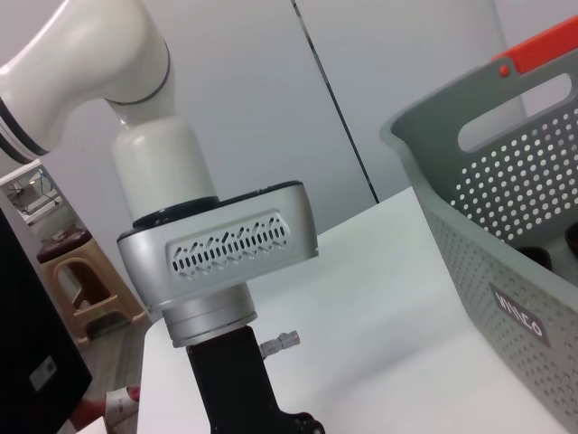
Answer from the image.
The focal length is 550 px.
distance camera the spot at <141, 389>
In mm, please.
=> approx. 640 millimetres
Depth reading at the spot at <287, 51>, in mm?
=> approx. 726 millimetres
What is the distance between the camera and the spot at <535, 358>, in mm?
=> approx. 344 millimetres
